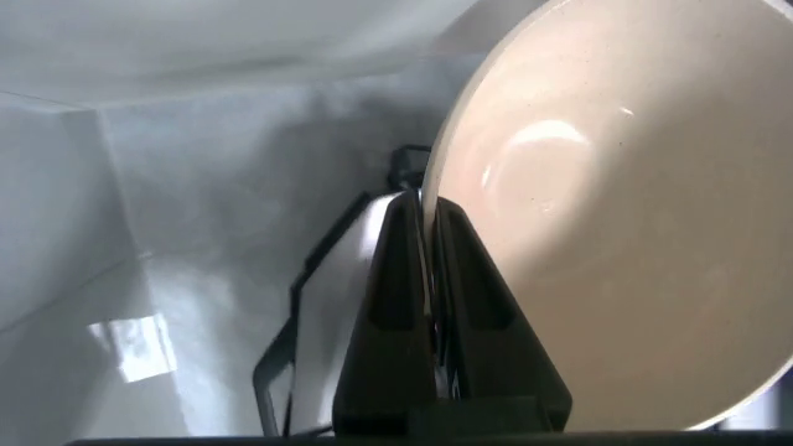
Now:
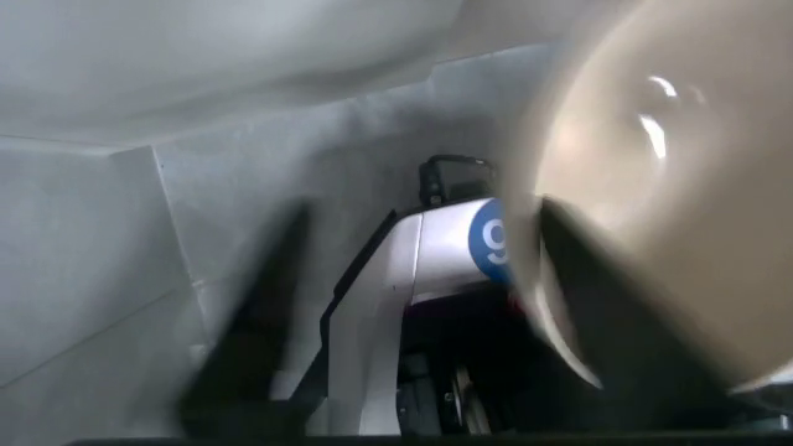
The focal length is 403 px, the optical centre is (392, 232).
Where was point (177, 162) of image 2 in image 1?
[129, 128]
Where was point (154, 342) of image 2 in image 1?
[105, 313]
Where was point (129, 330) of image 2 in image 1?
[82, 299]
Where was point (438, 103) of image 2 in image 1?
[398, 94]
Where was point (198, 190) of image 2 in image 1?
[151, 158]
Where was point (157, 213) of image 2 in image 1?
[106, 180]
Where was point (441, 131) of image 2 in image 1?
[400, 121]
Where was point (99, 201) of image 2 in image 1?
[51, 163]
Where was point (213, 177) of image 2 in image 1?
[168, 147]
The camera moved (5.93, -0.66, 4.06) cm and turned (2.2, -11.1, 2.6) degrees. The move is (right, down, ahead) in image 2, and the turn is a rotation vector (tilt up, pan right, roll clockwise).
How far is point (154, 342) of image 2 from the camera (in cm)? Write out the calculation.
Same point in image 1: (105, 313)
Lens distortion: small
Corrected for the turn = (105, 313) rotated by (-2.2, 11.1, -2.6) degrees = (211, 330)
Shift in x = 211 - 154 = 57 px
Pixels from centre = 211 - 392 = -181 px
Depth = (focal length × move right - pixels from centre × move ahead) / shift = (403 × 5.93 - (-181) × 4.06) / 57 = (2389.79 - (-734.86)) / 57 = 3124.65 / 57 = 54.8 cm
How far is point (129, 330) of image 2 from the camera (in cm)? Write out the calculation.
Same point in image 1: (82, 299)
Lens distortion: small
Corrected for the turn = (82, 299) rotated by (-2.2, 11.1, -2.6) degrees = (193, 317)
Shift in x = 193 - 129 = 64 px
Pixels from centre = 193 - 392 = -199 px
Depth = (focal length × move right - pixels from centre × move ahead) / shift = (403 × 5.93 - (-199) × 4.06) / 64 = (2389.79 - (-807.94)) / 64 = 3197.73 / 64 = 50.0 cm
